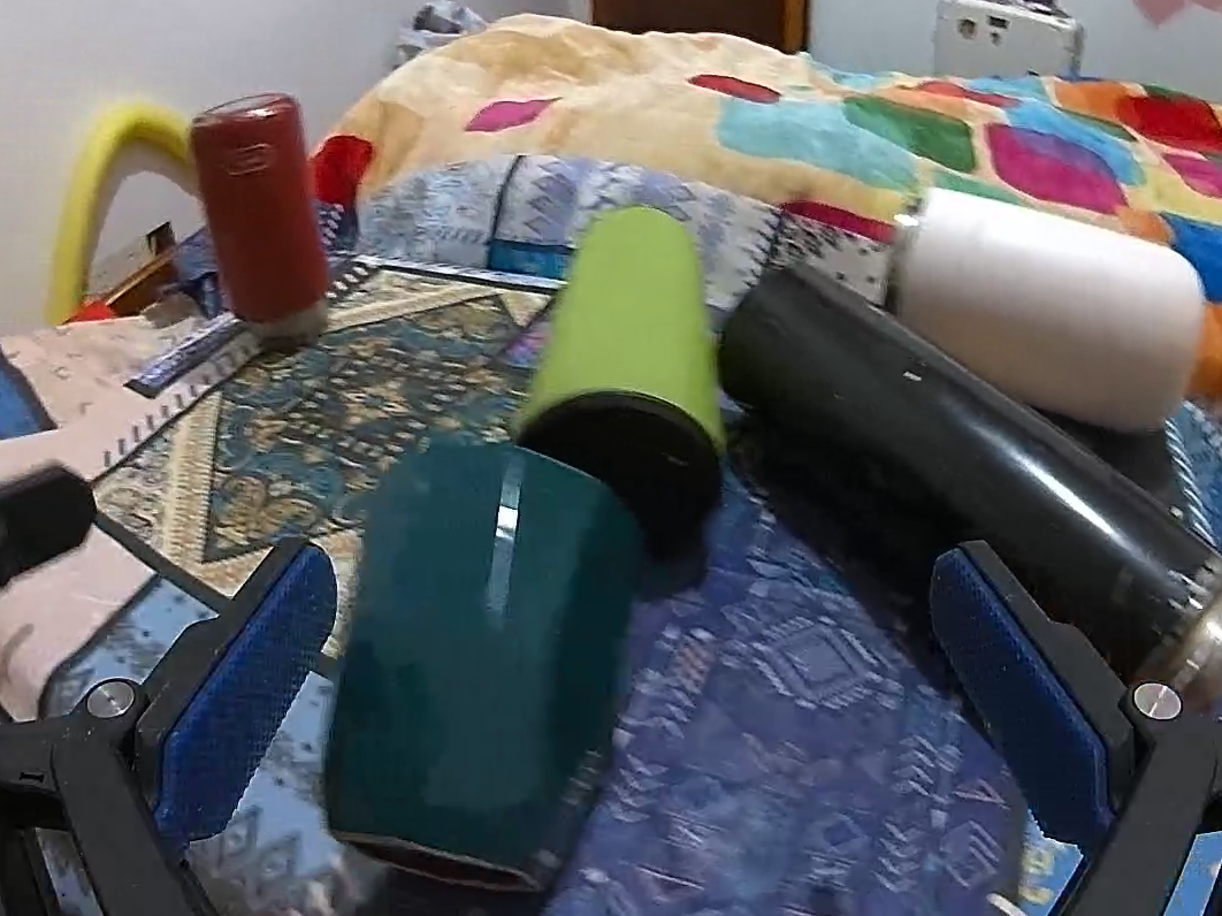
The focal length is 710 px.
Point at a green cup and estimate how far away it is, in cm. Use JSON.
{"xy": [640, 338], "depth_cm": 22.1}
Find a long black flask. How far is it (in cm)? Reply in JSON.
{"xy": [974, 476], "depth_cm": 17.3}
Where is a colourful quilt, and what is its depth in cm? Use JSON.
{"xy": [997, 143], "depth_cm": 65.9}
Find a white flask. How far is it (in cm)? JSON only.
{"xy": [1054, 310], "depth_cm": 23.9}
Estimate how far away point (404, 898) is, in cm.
12.4
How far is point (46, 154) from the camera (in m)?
0.897
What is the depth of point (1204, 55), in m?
1.419
